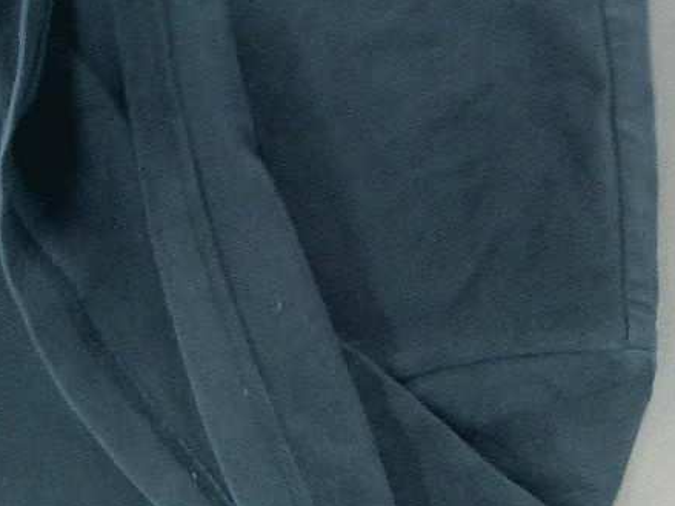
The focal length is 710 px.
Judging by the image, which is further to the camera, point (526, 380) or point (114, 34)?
point (114, 34)

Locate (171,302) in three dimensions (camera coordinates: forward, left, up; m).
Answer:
(0.240, 0.057, -0.017)

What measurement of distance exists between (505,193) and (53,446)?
0.591 ft

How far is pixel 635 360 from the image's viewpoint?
8.81 inches

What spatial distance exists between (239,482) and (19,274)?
0.108 m

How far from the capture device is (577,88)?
8.99 inches

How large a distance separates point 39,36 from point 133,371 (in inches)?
4.82

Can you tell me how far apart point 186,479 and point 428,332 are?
0.096 meters

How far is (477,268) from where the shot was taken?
23.1 centimetres

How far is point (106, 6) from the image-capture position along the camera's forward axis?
0.249 meters

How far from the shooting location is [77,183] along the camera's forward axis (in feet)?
0.819

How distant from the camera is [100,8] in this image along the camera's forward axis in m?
0.249

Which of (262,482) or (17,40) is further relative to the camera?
(17,40)

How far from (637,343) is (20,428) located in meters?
0.213

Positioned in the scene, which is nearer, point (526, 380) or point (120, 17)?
point (526, 380)

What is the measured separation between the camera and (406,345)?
23.3 centimetres

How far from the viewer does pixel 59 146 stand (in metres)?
0.250

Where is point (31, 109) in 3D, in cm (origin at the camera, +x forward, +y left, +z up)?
(25.0, 10.9, 5.1)

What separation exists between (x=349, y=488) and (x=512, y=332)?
7.2 centimetres

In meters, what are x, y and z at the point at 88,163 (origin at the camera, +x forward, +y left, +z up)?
(0.249, 0.088, 0.032)

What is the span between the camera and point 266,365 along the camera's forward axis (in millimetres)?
232
